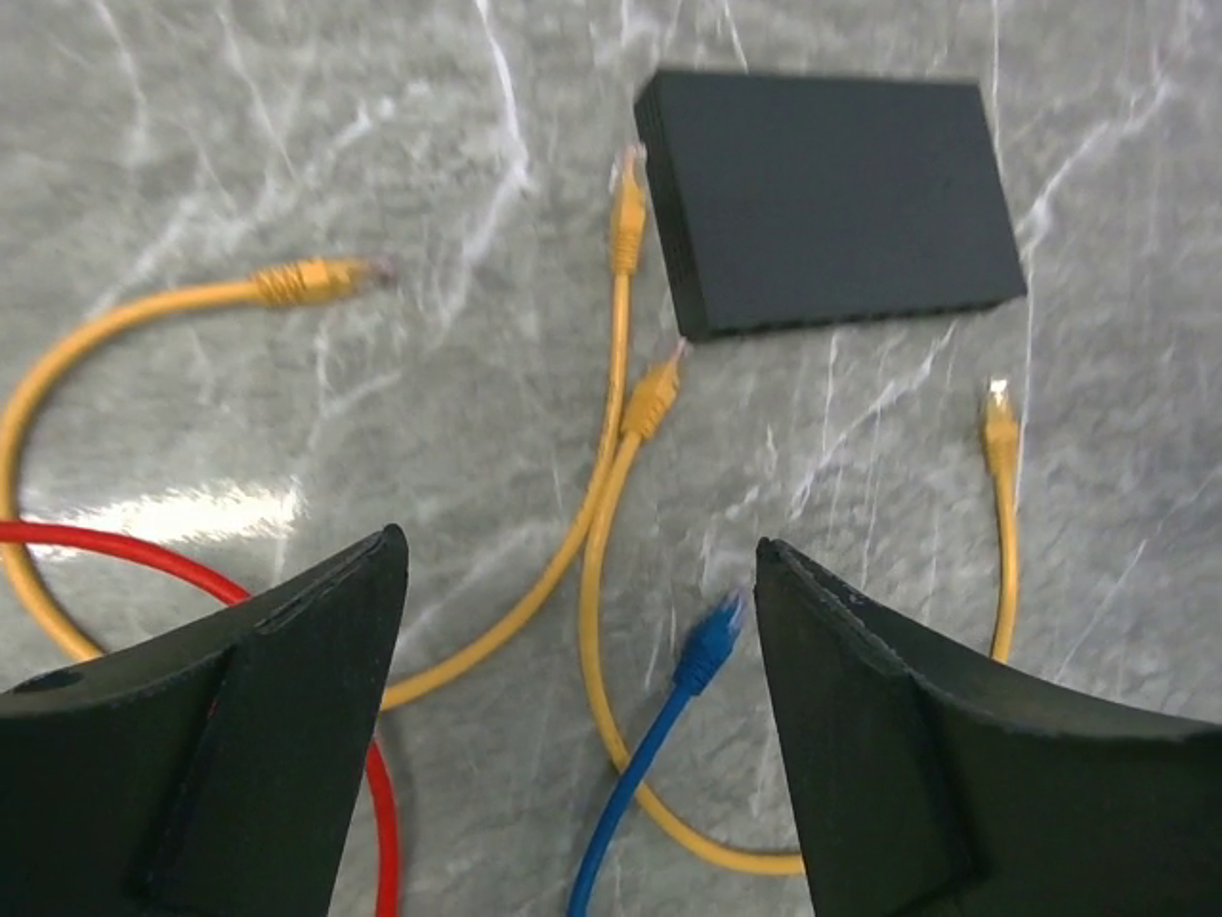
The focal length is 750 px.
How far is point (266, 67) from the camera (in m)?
0.25
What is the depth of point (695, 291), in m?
0.27
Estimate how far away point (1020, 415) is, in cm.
34.3
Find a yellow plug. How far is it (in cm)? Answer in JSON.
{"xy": [312, 281], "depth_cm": 23.2}
